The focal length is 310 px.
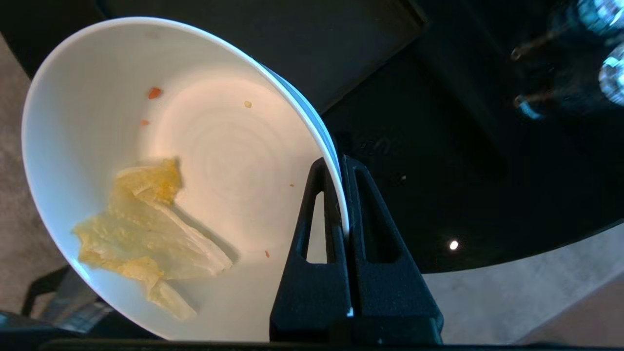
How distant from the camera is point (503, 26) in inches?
12.78

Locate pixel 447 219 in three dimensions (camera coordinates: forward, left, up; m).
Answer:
(0.339, -0.145, -0.045)

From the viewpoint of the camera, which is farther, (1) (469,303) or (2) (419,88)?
(1) (469,303)

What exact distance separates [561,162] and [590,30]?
0.128m

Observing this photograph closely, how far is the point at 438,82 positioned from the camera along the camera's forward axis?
332mm

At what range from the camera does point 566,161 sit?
1.073ft

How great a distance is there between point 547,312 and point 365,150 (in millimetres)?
742

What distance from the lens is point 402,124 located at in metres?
0.337

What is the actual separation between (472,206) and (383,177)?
0.100 meters

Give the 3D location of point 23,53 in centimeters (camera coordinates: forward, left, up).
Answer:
(35.3, 32.5, 13.8)

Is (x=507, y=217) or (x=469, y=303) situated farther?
(x=469, y=303)

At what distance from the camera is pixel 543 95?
32.5 cm

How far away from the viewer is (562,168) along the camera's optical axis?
0.328 m

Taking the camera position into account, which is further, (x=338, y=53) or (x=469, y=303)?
(x=469, y=303)

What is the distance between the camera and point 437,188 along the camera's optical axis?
0.338m

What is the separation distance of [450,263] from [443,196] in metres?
0.074

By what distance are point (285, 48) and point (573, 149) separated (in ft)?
1.047

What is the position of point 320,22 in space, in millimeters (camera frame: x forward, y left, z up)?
(330, -7, 163)

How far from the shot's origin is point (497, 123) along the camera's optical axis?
0.332 meters

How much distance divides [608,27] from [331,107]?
265mm

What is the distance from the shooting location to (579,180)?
0.327 meters
